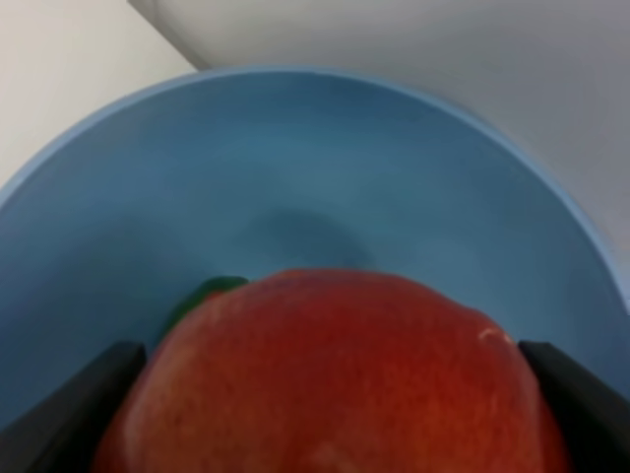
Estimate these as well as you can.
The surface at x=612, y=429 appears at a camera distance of 0.087 metres.
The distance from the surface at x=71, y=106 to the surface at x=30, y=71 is 0.027 metres.
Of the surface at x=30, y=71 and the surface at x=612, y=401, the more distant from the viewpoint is the surface at x=30, y=71.
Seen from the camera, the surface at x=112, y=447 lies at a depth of 0.092 metres.
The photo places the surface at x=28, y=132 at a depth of 0.265 metres.
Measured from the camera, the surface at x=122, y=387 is 0.103 metres away.
